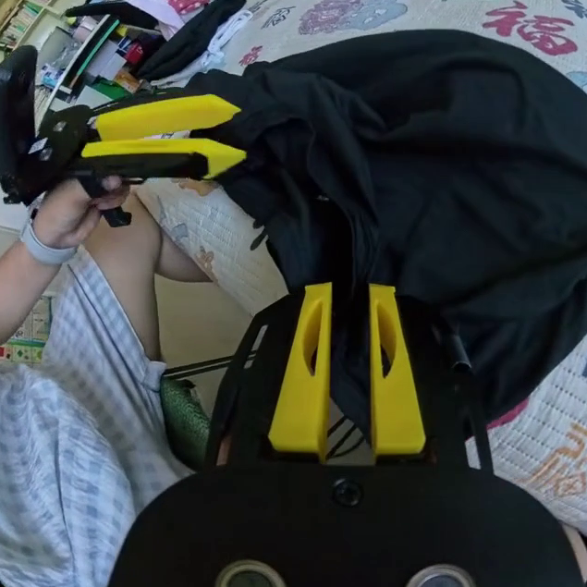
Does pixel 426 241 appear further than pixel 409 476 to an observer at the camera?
Yes

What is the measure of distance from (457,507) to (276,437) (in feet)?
0.152

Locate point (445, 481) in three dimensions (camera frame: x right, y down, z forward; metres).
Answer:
(0.030, 0.040, 0.039)

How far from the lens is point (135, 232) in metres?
0.333

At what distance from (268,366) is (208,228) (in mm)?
213

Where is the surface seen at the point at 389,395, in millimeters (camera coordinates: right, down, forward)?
(26, 29, 66)

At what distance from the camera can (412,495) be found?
0.039m

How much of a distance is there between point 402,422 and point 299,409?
0.093 ft

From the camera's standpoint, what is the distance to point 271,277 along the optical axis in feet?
0.688

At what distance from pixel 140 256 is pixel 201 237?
131 millimetres

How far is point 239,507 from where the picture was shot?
0.145ft

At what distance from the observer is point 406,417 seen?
60 mm

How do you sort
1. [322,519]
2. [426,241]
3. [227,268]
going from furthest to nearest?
1. [227,268]
2. [426,241]
3. [322,519]

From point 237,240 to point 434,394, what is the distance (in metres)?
0.205

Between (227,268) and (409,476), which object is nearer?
(409,476)

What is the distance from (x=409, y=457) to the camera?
0.174 feet

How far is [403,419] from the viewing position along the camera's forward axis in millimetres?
59

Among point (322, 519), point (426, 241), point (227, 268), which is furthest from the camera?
point (227, 268)

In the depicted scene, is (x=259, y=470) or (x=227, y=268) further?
(x=227, y=268)

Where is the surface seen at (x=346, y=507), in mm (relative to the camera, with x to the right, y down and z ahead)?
(8, 43, 41)

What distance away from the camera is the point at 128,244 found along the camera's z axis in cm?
32.5

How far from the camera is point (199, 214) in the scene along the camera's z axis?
0.871ft
